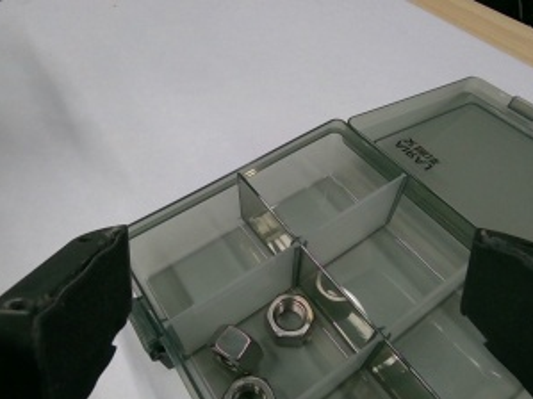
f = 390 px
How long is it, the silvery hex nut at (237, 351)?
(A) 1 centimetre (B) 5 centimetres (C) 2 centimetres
C
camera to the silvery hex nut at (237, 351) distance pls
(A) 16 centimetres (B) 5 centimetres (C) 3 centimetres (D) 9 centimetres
A
